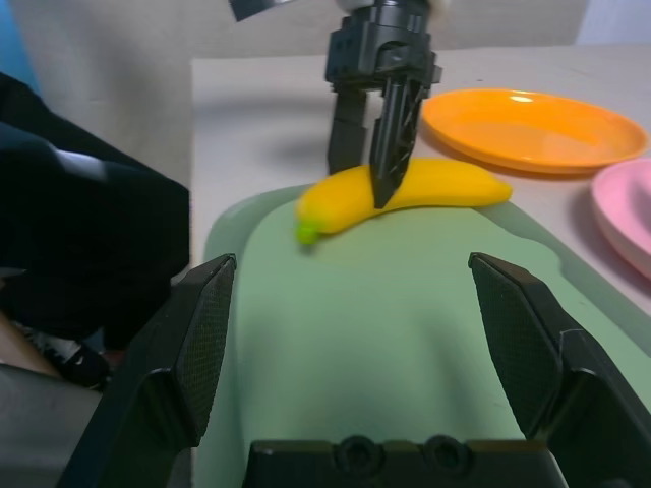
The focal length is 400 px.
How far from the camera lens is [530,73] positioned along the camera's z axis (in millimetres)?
587

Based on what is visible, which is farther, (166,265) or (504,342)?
(166,265)

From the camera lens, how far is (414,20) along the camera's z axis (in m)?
0.242

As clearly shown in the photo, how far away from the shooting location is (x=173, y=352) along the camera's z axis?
0.266 feet

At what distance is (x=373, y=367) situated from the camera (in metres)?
0.188

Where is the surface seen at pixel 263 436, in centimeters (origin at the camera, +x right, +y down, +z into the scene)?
(-2.3, 7.9, 16.3)

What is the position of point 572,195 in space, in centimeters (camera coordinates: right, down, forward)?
(20.0, -3.8, 31.5)

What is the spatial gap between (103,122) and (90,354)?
56.5cm

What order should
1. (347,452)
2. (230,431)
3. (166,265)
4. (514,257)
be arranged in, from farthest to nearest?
1. (166,265)
2. (514,257)
3. (230,431)
4. (347,452)

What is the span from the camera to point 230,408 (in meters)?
0.174

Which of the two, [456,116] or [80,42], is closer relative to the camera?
[456,116]

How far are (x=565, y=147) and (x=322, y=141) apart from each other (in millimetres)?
232

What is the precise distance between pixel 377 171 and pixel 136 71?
0.895 meters

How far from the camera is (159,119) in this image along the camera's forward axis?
3.295ft

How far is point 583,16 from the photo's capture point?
1.028m

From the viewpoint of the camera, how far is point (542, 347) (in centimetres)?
8.5

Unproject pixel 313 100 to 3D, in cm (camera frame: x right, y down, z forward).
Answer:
(-0.8, -17.9, 49.8)

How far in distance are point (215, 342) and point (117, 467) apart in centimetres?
4.2

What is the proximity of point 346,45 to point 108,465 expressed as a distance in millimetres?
264

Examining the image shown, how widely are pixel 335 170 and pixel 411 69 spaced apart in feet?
0.308

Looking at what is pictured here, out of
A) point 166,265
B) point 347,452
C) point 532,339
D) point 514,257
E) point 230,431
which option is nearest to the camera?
point 347,452

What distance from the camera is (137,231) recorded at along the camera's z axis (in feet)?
1.734

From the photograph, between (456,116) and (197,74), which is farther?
(197,74)
